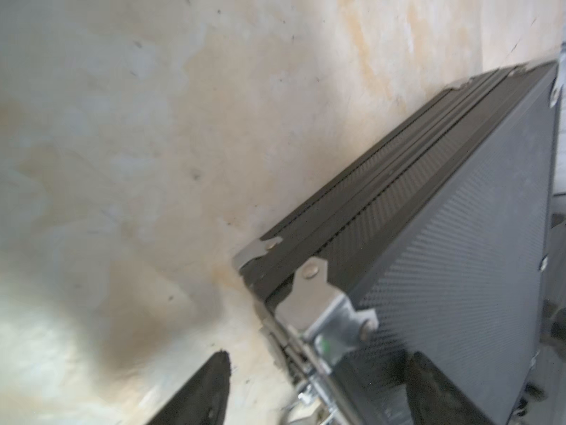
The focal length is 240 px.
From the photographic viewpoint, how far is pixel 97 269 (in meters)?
0.083

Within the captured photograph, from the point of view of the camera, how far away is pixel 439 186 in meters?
0.087

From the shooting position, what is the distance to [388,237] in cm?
7.6

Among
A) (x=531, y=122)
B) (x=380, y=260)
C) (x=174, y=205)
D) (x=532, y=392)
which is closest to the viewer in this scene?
(x=380, y=260)

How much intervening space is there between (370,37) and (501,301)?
18.0 centimetres

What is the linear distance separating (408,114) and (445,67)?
53 millimetres

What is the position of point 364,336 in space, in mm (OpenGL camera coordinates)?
(26, -36, -70)

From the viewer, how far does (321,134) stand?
0.118m

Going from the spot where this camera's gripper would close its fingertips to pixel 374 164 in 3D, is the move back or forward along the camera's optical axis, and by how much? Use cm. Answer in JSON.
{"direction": "forward", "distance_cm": 2.6}

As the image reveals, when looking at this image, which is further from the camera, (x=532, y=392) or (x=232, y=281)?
(x=532, y=392)

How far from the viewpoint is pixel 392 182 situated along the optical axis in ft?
0.330

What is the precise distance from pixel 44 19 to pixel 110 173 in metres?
0.038

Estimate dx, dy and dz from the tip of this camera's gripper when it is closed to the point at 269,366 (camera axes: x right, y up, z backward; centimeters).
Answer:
(-1.7, -2.4, -3.2)

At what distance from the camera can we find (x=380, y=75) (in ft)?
0.435

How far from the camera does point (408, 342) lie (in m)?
0.086

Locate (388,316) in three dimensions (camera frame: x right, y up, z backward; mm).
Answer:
(37, -33, -77)

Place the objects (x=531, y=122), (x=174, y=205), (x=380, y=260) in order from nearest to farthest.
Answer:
(x=380, y=260) < (x=174, y=205) < (x=531, y=122)

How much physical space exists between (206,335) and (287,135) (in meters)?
0.090

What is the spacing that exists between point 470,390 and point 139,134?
22.0 cm

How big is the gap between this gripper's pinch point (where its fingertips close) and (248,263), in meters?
0.041

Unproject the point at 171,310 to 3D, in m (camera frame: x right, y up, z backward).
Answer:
(-0.043, -0.036, -0.096)

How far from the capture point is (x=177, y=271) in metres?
0.095

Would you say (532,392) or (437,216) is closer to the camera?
(437,216)

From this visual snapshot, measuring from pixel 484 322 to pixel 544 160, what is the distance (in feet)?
0.373

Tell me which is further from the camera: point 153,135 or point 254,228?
point 254,228

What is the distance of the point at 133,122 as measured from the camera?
0.082 metres

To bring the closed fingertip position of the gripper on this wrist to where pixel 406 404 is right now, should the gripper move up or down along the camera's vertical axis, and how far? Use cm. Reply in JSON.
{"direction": "down", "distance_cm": 2.1}
